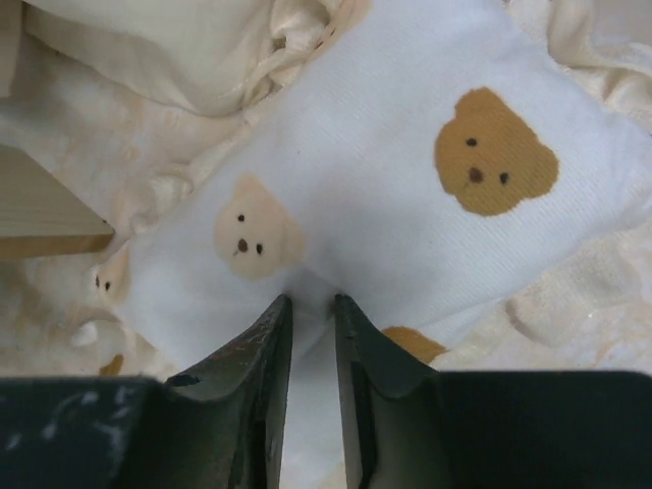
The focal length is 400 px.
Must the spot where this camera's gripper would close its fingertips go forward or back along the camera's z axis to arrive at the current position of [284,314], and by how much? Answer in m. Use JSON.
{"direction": "back", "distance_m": 0.025}

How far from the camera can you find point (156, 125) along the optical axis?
20.4cm

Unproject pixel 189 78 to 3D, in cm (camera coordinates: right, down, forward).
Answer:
(-5.3, -6.6, 15.4)

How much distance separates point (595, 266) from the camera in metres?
0.146

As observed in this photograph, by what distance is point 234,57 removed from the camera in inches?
5.95

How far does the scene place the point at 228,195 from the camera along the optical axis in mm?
145

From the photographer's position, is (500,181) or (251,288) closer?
(500,181)

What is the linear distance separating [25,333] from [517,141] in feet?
0.861

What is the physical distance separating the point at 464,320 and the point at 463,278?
0.020 meters

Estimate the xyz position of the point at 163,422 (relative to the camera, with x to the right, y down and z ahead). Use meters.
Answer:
(-0.013, 0.014, 0.032)

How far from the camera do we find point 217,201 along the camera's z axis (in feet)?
0.484

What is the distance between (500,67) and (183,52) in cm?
10.7

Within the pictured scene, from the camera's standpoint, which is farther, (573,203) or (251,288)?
(251,288)

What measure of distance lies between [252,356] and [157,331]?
0.090 m

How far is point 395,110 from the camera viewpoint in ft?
0.414

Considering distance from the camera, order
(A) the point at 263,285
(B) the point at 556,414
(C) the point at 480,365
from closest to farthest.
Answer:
1. (B) the point at 556,414
2. (A) the point at 263,285
3. (C) the point at 480,365

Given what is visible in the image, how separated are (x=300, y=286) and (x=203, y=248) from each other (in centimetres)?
4.0

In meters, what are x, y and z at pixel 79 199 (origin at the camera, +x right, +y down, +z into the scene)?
(-0.133, -0.026, 0.213)

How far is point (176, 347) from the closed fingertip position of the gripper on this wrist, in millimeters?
61

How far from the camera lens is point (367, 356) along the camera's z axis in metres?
0.088

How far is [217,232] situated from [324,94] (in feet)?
0.203

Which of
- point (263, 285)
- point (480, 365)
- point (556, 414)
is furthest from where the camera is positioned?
point (480, 365)

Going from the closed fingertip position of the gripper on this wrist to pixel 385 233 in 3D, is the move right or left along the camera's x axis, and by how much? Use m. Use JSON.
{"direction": "right", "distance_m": 0.023}

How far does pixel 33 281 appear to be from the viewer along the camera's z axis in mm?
220

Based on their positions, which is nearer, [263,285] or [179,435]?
[179,435]

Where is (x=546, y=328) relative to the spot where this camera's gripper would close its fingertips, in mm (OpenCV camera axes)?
(92, 12, 9)

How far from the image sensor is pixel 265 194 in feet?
0.455
